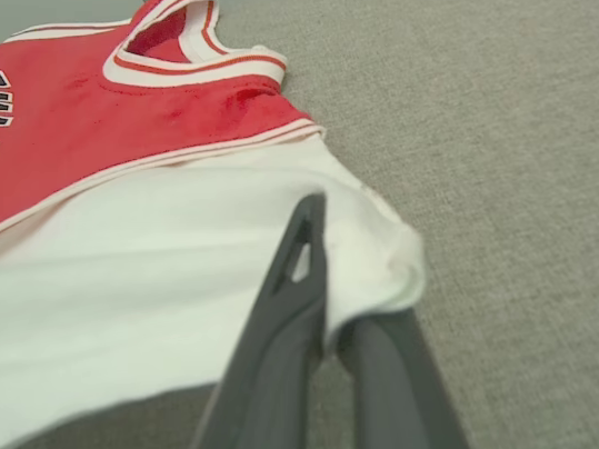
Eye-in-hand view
### I'm checking: pixel (587, 288) further than 8.7 in from the camera? Return a boolean.
False

### Tell me the distance from the viewpoint to pixel (493, 163).
About 7.2 in.

### From where this photo was taken, how far away is pixel (320, 71)?
About 10.0 in.

### Tell me how far it is between pixel (320, 71) and pixel (493, 163).
About 4.1 in.

### Who's closer to the camera, pixel (473, 325) or pixel (250, 75)?
Pixel (473, 325).

### How far back from the lens is pixel (135, 121)?
About 9.2 in.

### Straight-line distance, pixel (473, 325) to pixel (587, 288)?
About 1.3 in.

